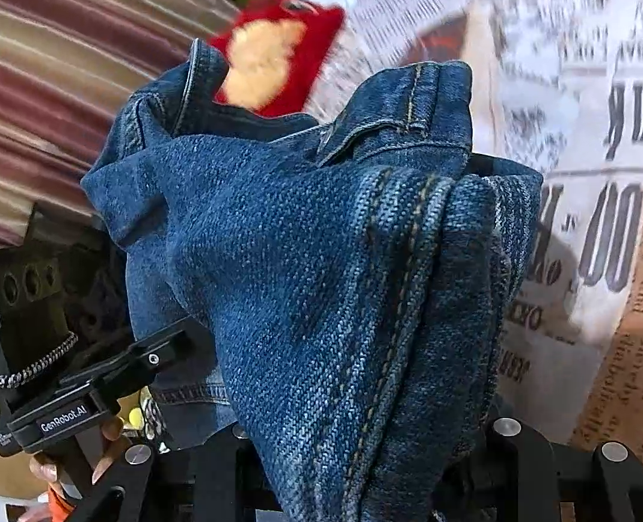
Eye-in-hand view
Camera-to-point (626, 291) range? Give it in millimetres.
141 millimetres
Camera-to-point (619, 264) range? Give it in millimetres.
147 millimetres
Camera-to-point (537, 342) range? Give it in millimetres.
183 millimetres
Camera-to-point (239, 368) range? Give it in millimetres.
73 millimetres
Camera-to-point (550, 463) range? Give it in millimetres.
57 millimetres
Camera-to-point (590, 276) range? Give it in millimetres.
162 millimetres
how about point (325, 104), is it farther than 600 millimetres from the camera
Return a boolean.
false
